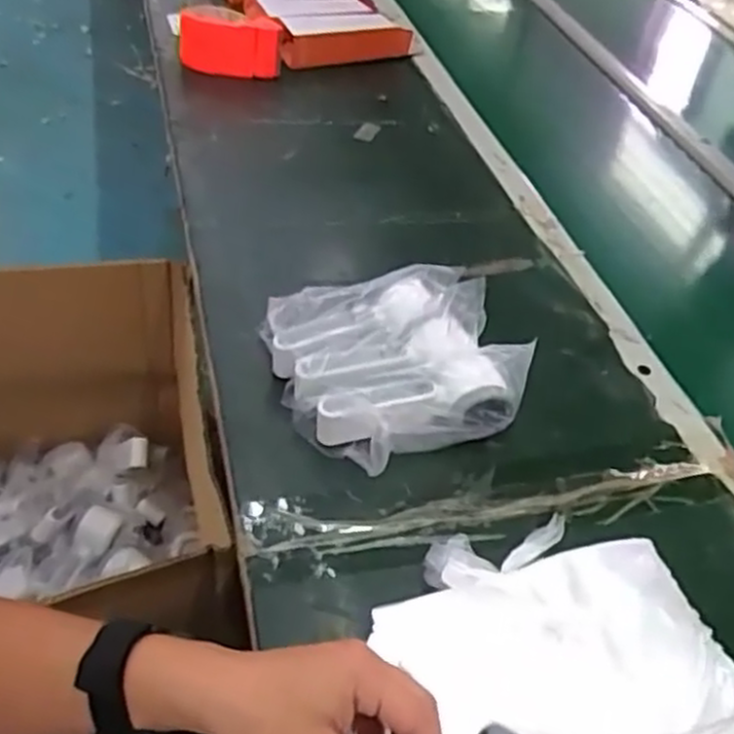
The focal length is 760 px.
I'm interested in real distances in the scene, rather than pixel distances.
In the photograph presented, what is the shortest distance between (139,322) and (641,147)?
129.1 centimetres

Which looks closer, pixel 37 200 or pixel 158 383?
pixel 158 383

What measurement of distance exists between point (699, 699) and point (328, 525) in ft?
0.899

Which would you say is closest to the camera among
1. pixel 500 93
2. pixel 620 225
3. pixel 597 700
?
pixel 597 700

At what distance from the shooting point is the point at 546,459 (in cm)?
65.3

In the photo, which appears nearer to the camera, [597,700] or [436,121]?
[597,700]

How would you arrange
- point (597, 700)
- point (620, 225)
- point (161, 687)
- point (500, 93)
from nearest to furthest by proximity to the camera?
point (161, 687)
point (597, 700)
point (620, 225)
point (500, 93)

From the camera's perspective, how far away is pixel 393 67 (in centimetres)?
117.3

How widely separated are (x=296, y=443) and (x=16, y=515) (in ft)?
1.868

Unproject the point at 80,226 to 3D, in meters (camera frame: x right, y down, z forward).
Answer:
(-0.770, -0.378, 2.031)

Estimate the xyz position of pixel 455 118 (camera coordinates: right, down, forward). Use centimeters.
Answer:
(12.6, -35.5, 108.0)

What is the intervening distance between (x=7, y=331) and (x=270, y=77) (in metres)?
0.511

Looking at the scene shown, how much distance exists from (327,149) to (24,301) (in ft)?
1.387

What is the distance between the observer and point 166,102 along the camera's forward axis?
100.9 centimetres

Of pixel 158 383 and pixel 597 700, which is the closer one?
pixel 597 700

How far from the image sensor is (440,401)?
62.9 cm

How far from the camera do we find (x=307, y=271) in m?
0.799

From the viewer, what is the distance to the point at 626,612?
1.650 ft

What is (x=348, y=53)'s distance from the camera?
1.149 m

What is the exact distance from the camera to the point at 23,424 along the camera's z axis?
1.049 meters

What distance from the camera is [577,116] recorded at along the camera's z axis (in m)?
1.878

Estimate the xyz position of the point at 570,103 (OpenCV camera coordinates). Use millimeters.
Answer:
(504, -651, 1870)

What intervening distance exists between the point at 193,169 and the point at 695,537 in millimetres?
675
